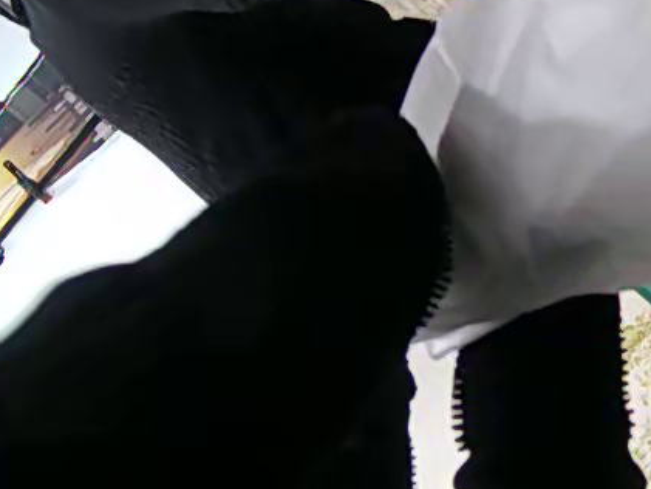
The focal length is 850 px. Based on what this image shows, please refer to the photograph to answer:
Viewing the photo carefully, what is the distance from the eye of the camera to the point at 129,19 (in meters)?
0.16

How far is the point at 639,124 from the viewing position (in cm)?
8.9

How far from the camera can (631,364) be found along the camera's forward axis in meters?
0.77

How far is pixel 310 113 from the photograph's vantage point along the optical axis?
0.18m

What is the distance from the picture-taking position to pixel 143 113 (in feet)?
0.60

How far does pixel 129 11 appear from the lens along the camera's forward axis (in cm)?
16.0

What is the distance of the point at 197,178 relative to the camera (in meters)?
0.19

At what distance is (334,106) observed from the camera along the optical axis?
0.599 ft

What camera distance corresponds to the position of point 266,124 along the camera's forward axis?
17.8 cm
